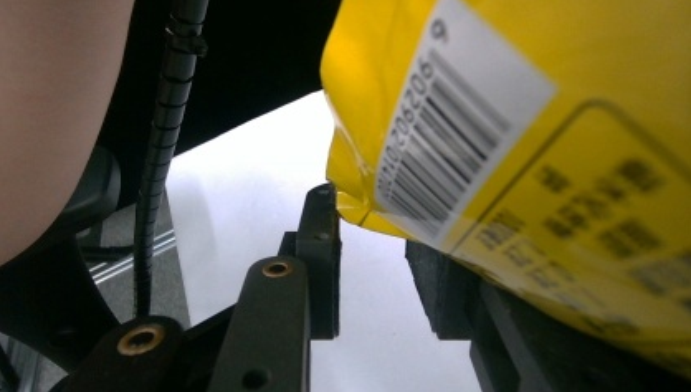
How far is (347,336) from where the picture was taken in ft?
0.735

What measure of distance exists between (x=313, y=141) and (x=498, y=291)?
299 mm

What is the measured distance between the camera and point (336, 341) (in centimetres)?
22.4

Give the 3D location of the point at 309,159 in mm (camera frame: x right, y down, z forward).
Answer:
(-33, -34, 334)

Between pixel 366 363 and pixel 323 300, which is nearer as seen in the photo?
pixel 323 300

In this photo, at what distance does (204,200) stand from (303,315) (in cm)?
29.7

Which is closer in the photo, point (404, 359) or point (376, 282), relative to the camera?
point (404, 359)

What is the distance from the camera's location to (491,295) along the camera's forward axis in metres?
0.068

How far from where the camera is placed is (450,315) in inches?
3.23

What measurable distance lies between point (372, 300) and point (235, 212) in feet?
0.481

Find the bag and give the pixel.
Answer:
[576, 121]

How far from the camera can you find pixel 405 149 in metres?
0.060

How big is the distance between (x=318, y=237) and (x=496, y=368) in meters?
0.045

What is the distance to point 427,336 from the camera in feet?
0.699

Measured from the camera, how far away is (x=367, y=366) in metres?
0.210

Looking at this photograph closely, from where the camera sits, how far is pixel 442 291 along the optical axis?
0.266 feet

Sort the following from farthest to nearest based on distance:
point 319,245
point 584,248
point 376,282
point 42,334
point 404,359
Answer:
point 42,334
point 376,282
point 404,359
point 319,245
point 584,248

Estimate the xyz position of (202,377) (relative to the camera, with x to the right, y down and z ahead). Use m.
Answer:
(-0.025, 0.031, 0.062)
